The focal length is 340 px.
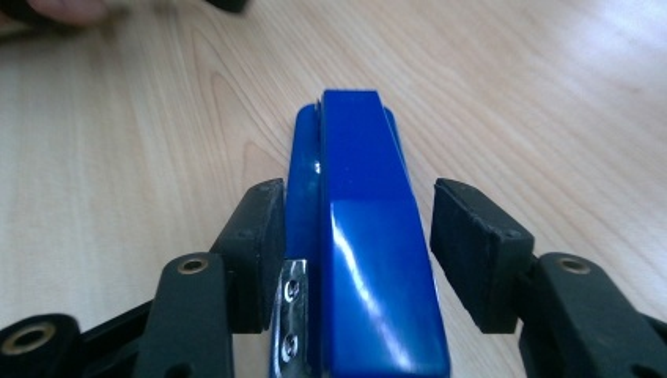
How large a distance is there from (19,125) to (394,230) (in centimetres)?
20.1

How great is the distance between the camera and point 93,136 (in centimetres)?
16.8

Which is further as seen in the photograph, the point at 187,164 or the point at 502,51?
the point at 502,51

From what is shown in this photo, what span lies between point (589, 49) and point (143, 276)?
0.945 ft

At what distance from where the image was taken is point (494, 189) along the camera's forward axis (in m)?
0.157

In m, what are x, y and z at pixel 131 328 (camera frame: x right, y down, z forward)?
(-0.037, 0.026, 0.063)

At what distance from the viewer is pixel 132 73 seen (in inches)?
7.72

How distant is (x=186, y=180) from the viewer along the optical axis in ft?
0.510

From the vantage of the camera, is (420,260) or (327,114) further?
(327,114)

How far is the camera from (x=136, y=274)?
0.130m

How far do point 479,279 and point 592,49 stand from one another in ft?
0.763

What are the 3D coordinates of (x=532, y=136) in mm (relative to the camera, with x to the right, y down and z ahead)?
(105, -28, 177)

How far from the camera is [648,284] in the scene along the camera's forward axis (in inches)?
5.28

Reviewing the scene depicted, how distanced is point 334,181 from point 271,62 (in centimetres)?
14.8

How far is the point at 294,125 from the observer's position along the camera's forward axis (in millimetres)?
166

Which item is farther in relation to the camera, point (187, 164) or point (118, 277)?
point (187, 164)

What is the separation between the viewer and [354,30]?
0.226 meters

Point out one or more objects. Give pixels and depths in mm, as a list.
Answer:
- stapler [370,205]: 78 mm
